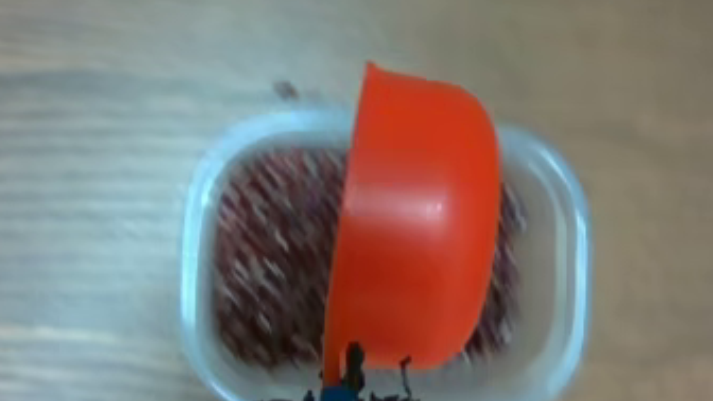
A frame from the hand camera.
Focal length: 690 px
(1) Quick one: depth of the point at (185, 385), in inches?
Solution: 12.5 inches or so.
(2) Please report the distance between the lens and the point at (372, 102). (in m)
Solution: Around 0.129 meters.
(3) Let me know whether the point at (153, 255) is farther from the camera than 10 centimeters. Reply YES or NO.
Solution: YES
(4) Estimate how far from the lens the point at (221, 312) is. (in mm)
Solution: It's 274 millimeters away.
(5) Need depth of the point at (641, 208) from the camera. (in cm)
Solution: 36.2 centimeters, roughly.
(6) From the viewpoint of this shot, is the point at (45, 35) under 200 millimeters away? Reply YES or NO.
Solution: NO
